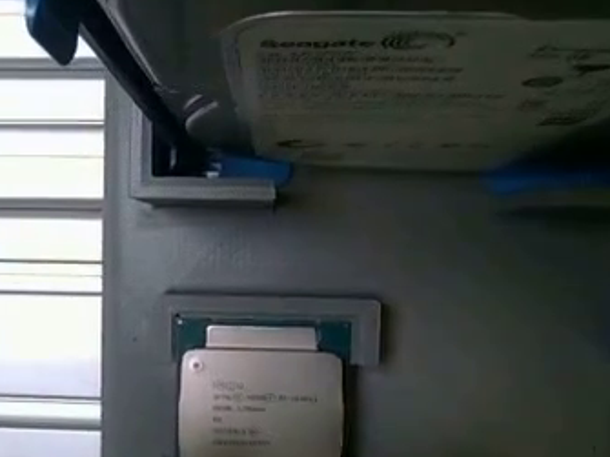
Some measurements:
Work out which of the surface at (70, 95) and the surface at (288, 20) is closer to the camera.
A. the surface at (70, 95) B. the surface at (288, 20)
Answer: B
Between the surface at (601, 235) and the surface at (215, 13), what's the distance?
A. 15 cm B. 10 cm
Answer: A
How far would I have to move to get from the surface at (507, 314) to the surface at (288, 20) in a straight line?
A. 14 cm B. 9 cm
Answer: A
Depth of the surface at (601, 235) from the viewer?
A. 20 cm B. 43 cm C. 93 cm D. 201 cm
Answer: A
